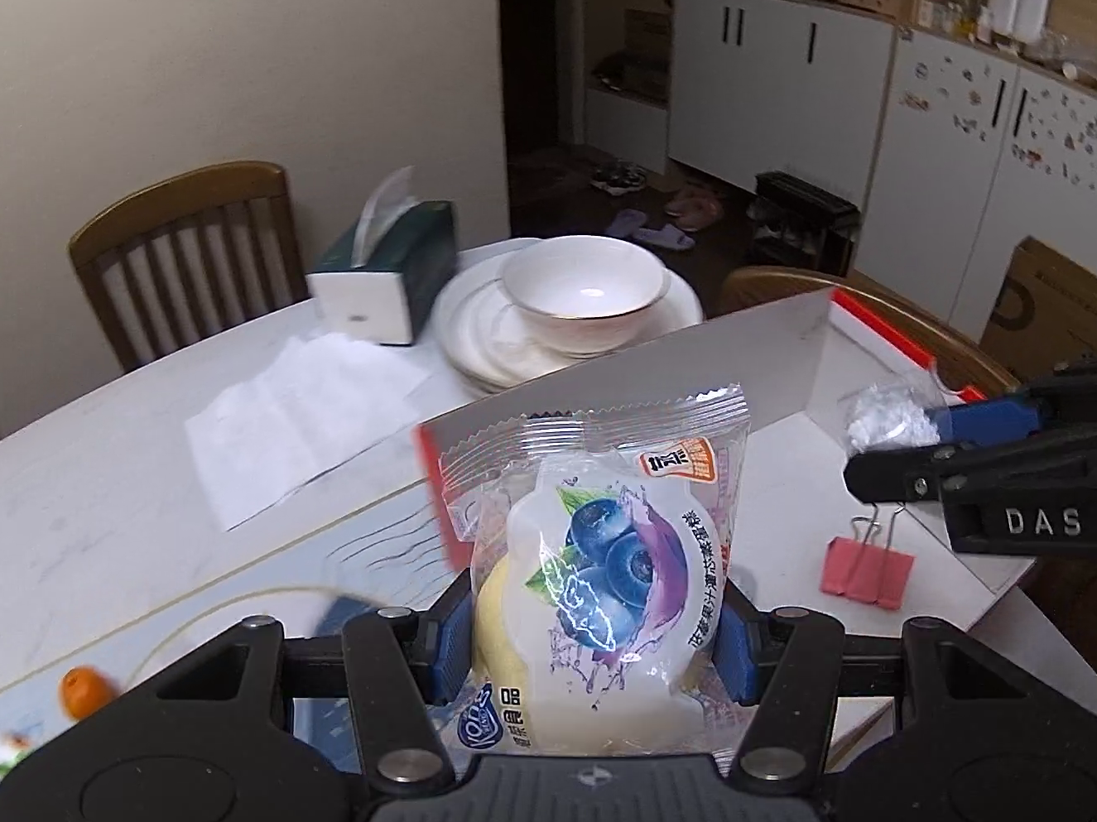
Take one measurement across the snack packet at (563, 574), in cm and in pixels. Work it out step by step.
Physical size ≈ 5.3 cm
Edges: (472, 575), (725, 573)
Apparent size = √((725 - 472)² + (575 - 573)²) = 253 px
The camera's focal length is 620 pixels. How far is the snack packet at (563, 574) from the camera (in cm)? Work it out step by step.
Depth = focal length · physical size / apparent size = 620 · 5.3 / 253 = 13.0 cm
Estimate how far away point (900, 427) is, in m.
0.20
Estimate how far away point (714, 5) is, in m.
1.91
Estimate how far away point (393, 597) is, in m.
0.34
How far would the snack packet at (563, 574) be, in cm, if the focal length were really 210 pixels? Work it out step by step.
Depth = focal length · physical size / apparent size = 210 · 5.3 / 253 = 4.4 cm
